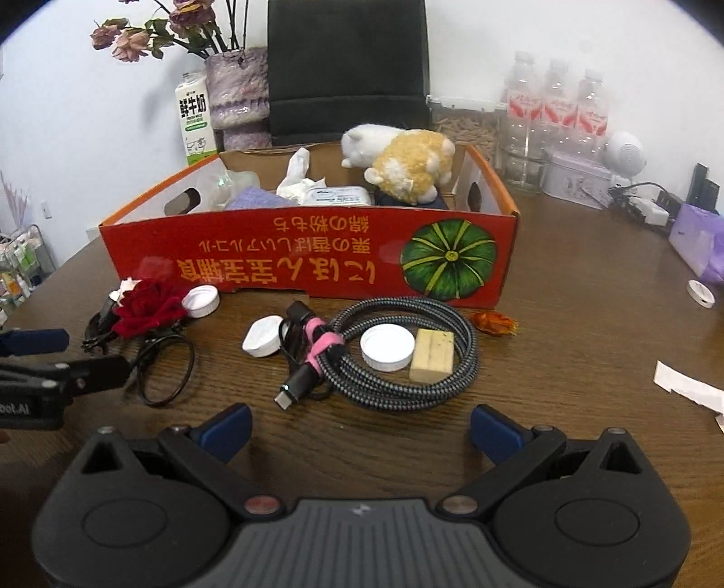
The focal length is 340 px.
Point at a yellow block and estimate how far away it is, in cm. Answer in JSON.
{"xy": [433, 354], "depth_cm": 17.8}
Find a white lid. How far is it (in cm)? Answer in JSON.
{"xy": [388, 346], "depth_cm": 18.6}
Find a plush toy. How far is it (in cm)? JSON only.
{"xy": [416, 162], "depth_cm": 25.4}
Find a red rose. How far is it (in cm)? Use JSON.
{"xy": [152, 305], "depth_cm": 19.9}
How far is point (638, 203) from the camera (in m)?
0.383
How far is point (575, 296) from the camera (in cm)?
23.3
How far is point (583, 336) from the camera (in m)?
0.199
